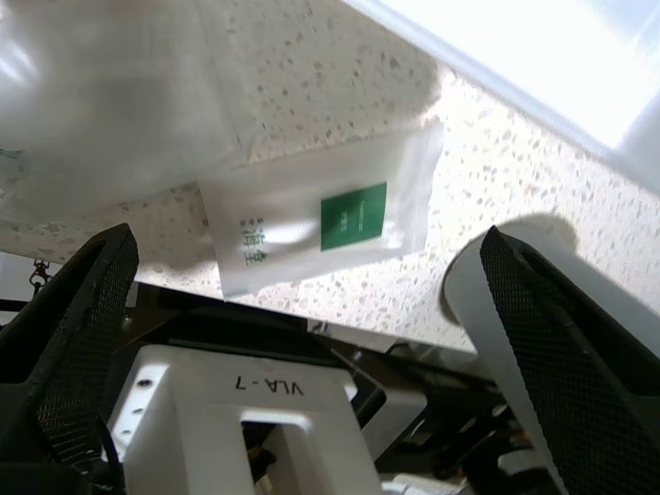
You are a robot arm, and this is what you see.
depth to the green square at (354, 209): 19.4 cm
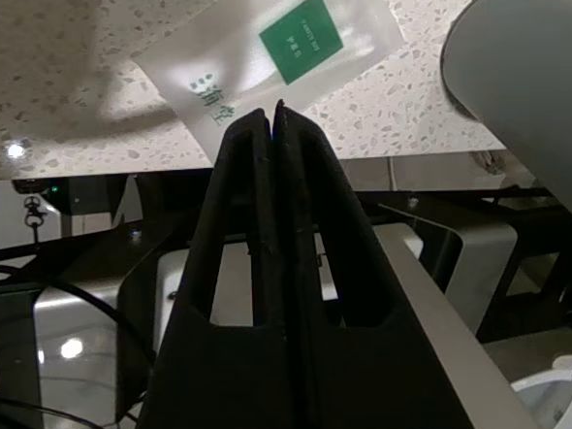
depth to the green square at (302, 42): 24.8 cm
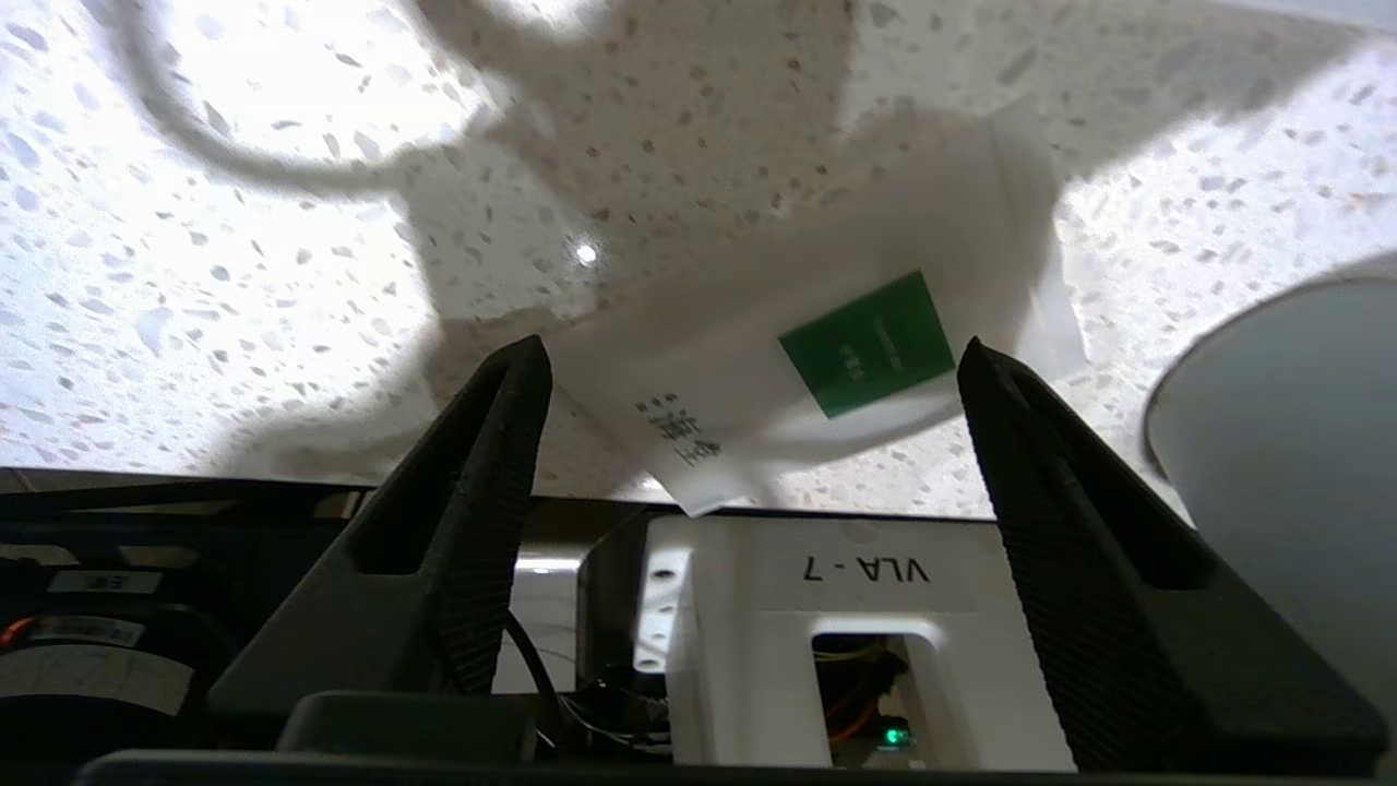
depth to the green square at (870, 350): 13.9 cm
